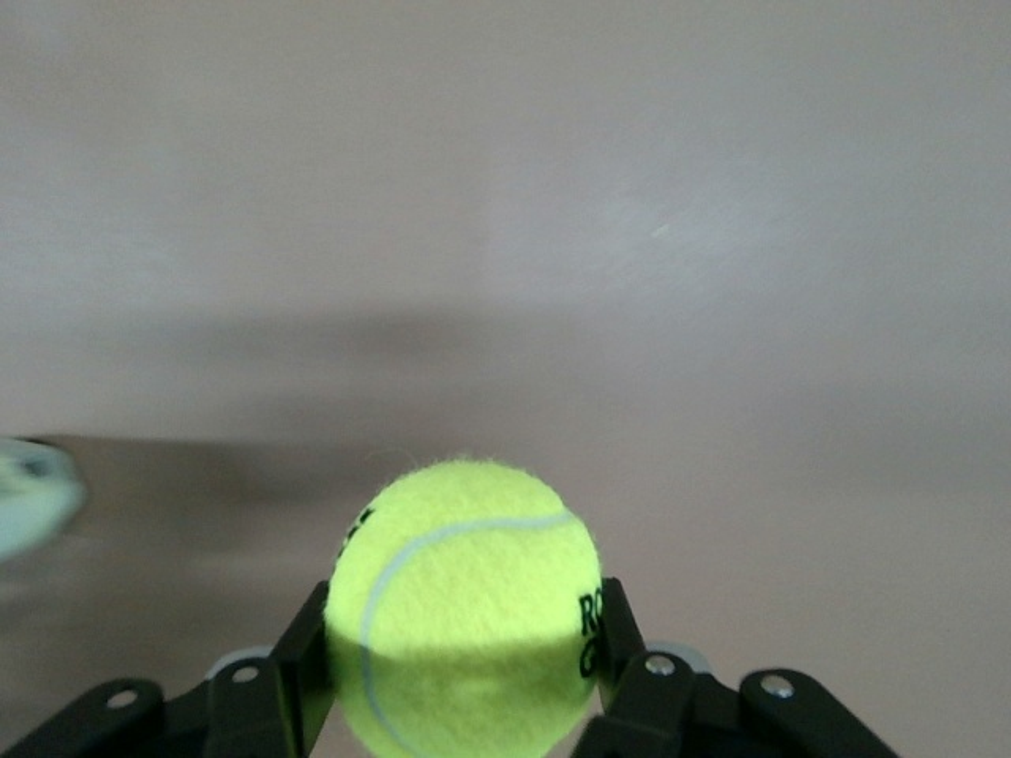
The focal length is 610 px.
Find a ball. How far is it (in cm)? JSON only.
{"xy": [462, 615], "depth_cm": 12.9}
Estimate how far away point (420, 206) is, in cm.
38.7
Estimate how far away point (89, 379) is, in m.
0.410
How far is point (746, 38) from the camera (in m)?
0.366
